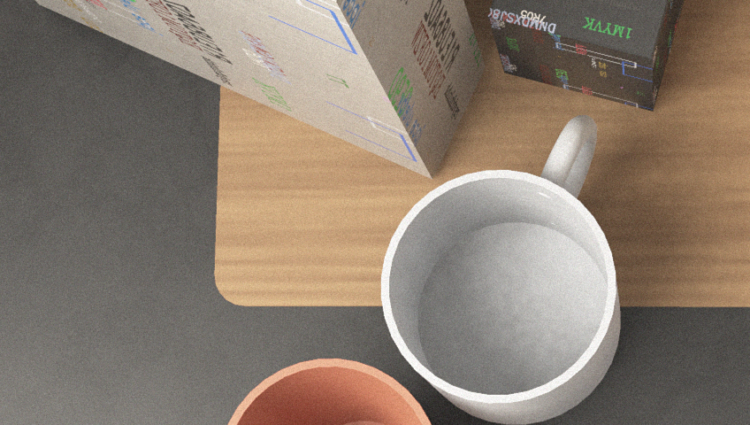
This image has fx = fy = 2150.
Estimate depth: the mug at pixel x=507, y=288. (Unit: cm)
Close to 90.5 cm.
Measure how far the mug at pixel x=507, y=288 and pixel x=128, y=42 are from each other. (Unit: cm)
Approximately 19.9 cm.
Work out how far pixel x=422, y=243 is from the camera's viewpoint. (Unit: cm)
It's roughly 85.8 cm from the lens.
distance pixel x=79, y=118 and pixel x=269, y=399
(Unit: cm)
Best guess: 19.1 cm.
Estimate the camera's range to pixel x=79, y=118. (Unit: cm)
Close to 94.8 cm.
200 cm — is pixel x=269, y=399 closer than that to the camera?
yes
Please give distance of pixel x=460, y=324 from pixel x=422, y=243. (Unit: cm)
Straight line: 6.1 cm.
